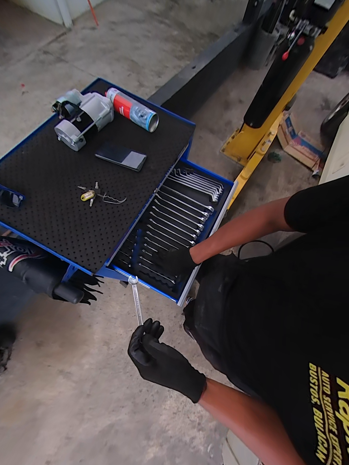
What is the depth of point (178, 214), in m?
0.70
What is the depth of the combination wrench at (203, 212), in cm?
72.6
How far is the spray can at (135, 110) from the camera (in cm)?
61.4
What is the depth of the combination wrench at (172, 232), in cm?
68.3
